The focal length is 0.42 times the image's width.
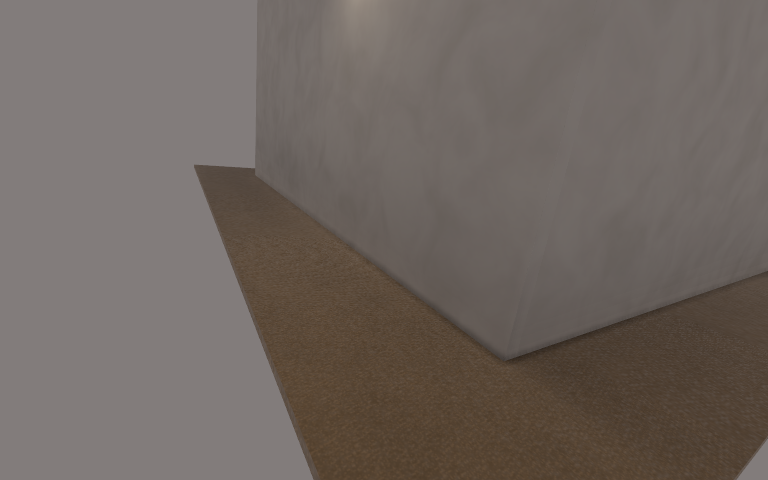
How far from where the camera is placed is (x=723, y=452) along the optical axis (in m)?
1.09

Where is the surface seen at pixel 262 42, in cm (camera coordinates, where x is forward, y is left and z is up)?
(487.1, 175.4, 285.1)

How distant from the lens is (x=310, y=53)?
322.2 centimetres

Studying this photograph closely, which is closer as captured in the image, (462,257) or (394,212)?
(462,257)

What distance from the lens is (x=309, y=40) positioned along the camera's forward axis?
323.0cm

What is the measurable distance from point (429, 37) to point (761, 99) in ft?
6.67

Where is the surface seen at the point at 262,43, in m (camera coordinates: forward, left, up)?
(4.874, 1.755, 2.838)

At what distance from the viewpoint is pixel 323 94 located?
299.0 cm

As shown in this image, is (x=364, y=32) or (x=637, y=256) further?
(x=364, y=32)

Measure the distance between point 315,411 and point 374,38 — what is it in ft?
7.17

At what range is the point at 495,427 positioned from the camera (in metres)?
1.07

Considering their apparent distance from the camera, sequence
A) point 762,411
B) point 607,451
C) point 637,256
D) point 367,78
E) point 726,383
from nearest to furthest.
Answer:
point 607,451 < point 762,411 < point 726,383 < point 637,256 < point 367,78

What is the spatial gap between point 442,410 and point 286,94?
387.8cm

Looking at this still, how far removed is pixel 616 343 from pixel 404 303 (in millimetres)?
1076

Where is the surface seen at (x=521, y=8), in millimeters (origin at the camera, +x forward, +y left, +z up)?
(1277, -521, 876)

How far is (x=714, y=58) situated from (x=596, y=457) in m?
1.81

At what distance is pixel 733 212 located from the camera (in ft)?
7.82

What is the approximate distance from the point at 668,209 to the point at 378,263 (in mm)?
1663

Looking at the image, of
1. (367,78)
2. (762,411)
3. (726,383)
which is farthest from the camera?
(367,78)

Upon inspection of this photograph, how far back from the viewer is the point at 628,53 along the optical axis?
1.21 m

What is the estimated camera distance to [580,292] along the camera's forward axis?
1.58 metres

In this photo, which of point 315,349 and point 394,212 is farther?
point 394,212

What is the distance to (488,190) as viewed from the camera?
57.15 inches
